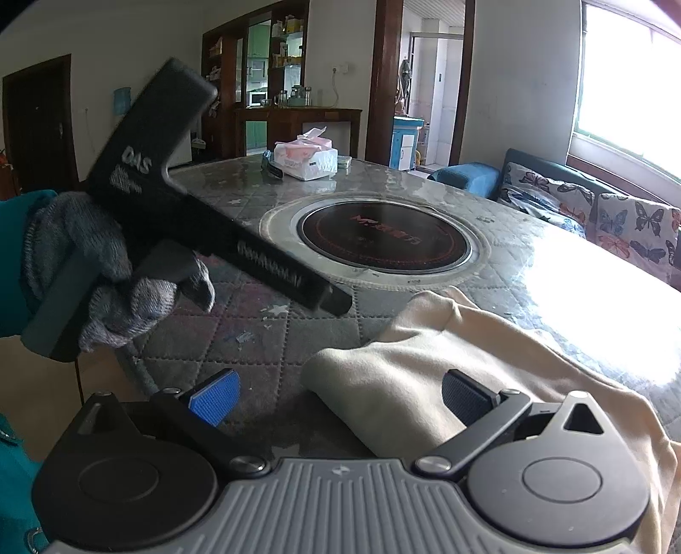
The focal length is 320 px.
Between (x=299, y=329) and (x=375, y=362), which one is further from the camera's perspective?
(x=299, y=329)

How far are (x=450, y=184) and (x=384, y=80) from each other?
1523 mm

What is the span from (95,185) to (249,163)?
2.344 ft

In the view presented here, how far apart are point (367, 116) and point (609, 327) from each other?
2674 mm

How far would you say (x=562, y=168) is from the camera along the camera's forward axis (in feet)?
4.951

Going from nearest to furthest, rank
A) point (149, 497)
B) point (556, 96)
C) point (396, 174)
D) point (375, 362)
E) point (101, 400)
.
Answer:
point (149, 497) → point (101, 400) → point (375, 362) → point (396, 174) → point (556, 96)

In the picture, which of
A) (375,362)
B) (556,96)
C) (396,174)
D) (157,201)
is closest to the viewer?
(157,201)

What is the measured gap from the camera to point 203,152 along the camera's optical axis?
4001 millimetres

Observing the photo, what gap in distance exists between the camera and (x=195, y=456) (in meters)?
0.054

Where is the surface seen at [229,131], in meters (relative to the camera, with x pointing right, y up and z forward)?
(-1.467, 2.170, 3.627)

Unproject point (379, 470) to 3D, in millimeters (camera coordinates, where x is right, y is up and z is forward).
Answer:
(8, -34, 55)

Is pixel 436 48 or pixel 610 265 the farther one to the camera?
pixel 436 48

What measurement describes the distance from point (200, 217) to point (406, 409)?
0.140m

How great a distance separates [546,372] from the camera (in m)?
0.186

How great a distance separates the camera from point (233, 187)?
56.4 centimetres

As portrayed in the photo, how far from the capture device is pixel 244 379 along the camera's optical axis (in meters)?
0.201

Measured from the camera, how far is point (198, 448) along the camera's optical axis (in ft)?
0.202

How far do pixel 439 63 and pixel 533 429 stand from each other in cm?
482.0

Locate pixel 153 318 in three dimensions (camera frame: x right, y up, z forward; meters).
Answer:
(-0.109, -0.014, 0.162)

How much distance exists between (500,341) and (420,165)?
14.443 feet

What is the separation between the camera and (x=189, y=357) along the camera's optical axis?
0.212 m

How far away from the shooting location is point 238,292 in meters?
0.282

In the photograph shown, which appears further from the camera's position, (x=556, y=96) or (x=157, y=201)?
(x=556, y=96)
